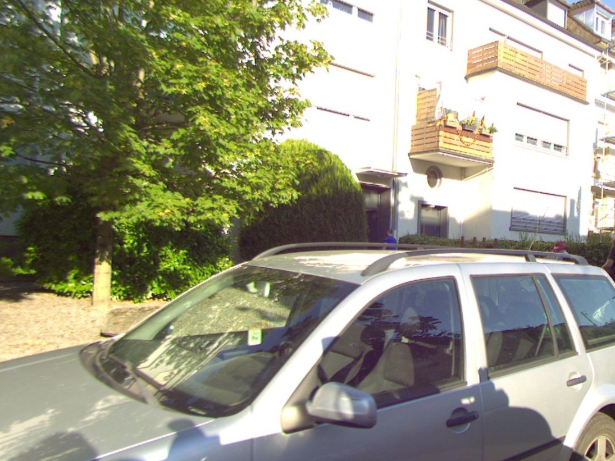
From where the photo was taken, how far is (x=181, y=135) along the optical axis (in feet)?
25.0

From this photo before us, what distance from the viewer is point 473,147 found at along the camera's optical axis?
18027 millimetres

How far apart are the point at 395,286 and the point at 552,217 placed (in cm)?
2044

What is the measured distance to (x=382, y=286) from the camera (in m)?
2.25

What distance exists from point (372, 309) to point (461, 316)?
2.10 ft

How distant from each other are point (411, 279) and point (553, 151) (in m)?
20.3

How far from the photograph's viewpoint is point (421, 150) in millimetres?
17735

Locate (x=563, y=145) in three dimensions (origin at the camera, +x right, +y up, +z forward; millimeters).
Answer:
(10041, 3230, 20875)

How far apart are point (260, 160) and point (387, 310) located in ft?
19.5

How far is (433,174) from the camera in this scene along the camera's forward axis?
65.7 ft

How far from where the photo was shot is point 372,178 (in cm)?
1741

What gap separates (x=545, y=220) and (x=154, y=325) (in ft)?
65.2

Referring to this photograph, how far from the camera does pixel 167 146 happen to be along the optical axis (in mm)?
7796

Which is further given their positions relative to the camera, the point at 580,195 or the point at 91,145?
the point at 580,195

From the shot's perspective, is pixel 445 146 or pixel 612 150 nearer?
pixel 445 146

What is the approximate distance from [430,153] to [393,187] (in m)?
1.61

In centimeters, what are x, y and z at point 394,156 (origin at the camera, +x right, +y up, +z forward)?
(286, 231, 1803)

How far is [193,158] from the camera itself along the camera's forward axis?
7.52 meters

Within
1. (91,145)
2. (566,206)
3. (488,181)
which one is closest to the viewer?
(91,145)

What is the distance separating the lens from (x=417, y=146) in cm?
1811

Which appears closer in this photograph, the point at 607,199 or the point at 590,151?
the point at 590,151

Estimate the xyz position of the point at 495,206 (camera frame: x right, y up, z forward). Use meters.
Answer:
(6.49, 0.82, 18.56)

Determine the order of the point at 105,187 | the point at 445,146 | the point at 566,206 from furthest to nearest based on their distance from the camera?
the point at 566,206 > the point at 445,146 > the point at 105,187
